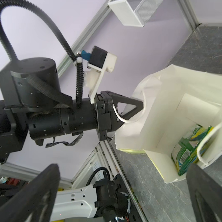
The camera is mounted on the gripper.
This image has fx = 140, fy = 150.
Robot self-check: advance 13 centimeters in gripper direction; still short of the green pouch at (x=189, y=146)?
yes
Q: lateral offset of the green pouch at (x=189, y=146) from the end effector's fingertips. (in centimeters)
20.4 centimeters right
